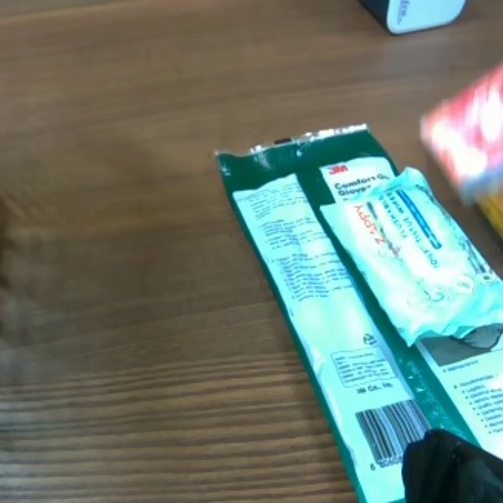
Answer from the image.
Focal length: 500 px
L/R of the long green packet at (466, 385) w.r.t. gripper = right
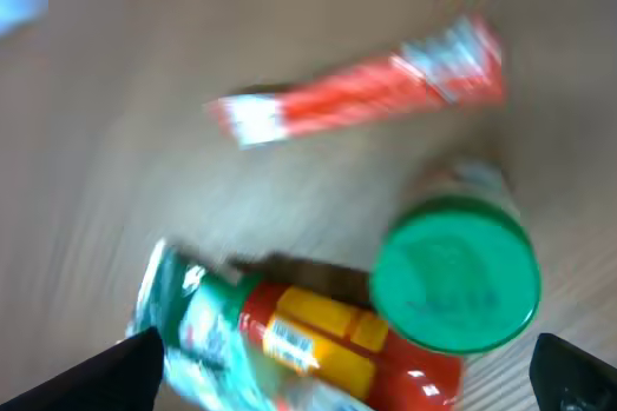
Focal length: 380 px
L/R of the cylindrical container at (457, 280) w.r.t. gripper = right
